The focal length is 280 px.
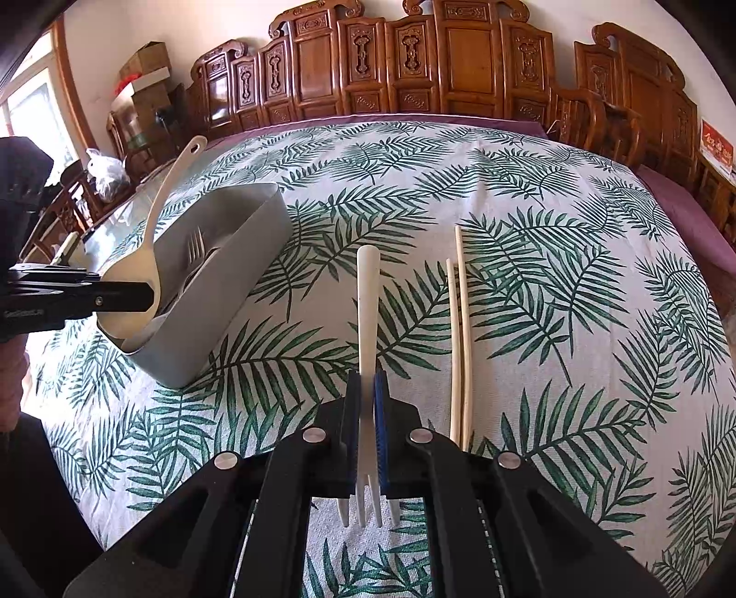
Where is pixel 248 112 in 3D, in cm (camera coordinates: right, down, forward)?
(-66.3, -111.5, 121.2)

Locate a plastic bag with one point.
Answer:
(106, 170)

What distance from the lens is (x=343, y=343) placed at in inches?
7.47

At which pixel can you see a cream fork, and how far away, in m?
(368, 313), 0.142 m

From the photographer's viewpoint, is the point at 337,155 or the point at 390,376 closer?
the point at 390,376

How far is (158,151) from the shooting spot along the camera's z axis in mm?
1221

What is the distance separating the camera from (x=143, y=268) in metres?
0.147

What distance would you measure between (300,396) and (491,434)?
11.7cm

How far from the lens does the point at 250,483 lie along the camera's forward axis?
6.4cm

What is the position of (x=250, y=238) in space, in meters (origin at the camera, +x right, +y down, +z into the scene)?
(-0.097, -0.060, 0.219)

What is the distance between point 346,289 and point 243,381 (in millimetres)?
104

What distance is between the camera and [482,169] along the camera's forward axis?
0.323 meters

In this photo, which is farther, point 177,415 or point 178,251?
point 178,251

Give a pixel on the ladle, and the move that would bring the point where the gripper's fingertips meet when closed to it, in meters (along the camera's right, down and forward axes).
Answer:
(138, 272), offset (-0.153, -0.062, 0.014)

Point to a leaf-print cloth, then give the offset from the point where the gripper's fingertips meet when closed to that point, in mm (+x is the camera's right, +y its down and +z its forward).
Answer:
(575, 285), offset (174, -57, 60)

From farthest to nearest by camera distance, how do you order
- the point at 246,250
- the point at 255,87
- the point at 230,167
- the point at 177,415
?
the point at 255,87 → the point at 230,167 → the point at 246,250 → the point at 177,415

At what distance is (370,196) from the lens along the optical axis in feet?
1.005

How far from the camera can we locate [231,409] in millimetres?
168

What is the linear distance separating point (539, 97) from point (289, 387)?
1.270 meters

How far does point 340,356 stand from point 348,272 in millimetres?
78

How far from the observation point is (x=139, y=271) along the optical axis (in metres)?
0.144
